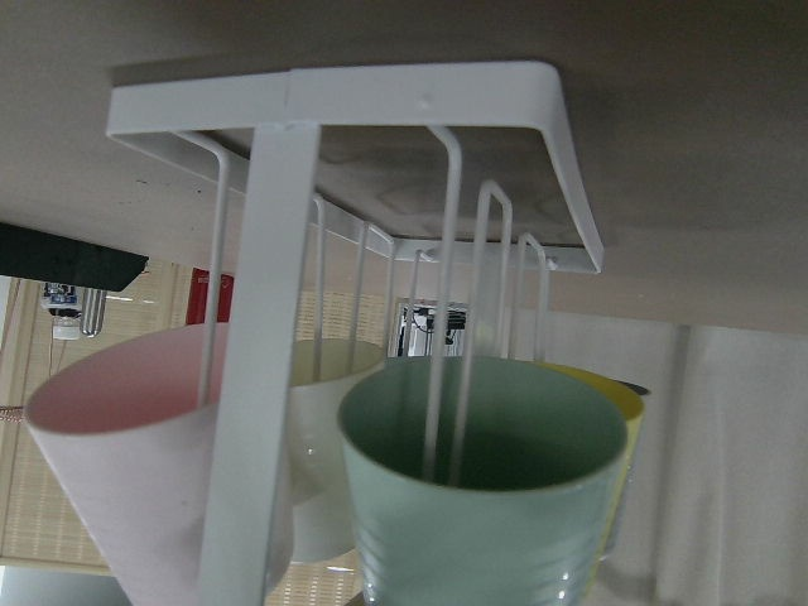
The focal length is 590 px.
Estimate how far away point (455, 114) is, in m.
0.135
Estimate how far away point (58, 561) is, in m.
1.696
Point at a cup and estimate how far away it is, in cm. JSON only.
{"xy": [511, 535], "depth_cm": 14.0}
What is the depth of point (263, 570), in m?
0.145
